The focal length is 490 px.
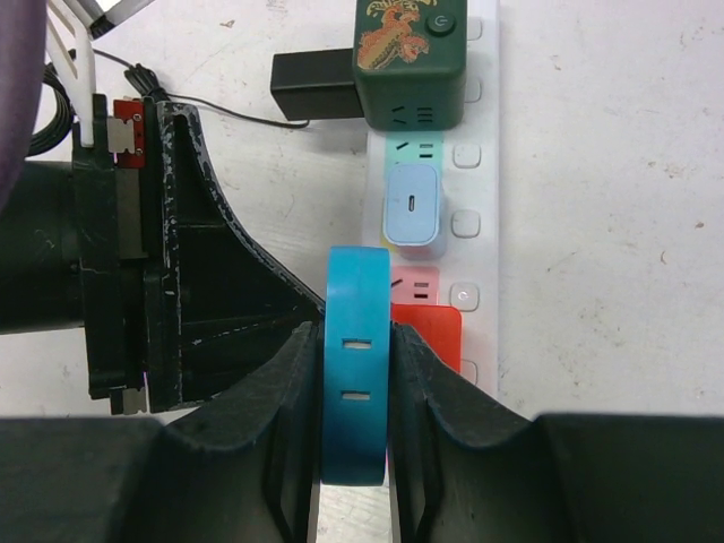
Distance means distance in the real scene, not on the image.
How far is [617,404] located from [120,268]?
26.5 centimetres

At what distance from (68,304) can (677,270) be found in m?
0.307

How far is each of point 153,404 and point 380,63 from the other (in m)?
0.183

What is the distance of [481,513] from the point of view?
49 mm

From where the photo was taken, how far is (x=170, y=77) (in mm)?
365

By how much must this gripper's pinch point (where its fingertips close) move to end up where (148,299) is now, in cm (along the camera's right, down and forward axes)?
(-6.3, -1.0, 0.0)

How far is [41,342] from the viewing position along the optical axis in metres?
0.340

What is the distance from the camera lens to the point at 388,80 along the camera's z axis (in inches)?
9.56

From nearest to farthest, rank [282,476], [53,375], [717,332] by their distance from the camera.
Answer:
[282,476] < [717,332] < [53,375]

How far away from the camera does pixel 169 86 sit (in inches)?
14.34

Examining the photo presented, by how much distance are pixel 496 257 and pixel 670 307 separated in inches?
4.26

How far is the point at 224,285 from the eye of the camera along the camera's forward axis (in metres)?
0.172

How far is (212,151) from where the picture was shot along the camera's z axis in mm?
348

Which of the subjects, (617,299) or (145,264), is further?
(617,299)

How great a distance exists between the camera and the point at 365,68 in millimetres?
242

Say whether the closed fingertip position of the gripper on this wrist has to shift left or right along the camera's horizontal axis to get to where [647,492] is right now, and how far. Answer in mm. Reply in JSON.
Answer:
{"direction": "right", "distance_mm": 20}

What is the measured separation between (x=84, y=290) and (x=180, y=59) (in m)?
0.286

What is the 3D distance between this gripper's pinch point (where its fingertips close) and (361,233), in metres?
0.174

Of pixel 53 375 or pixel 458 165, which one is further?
pixel 53 375

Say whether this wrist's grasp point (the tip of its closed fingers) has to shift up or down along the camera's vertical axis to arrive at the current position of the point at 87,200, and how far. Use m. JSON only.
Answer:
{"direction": "up", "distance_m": 0.038}

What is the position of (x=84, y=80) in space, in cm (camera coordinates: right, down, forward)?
(-7.8, -5.3, 13.6)

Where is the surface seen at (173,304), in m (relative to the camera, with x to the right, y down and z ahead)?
(-0.059, 0.010, 0.154)

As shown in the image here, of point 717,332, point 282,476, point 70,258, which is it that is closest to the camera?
point 282,476

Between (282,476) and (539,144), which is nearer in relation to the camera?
(282,476)

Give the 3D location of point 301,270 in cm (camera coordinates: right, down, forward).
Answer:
(-3.9, 0.0, 32.0)

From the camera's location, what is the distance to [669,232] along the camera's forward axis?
11.41 inches
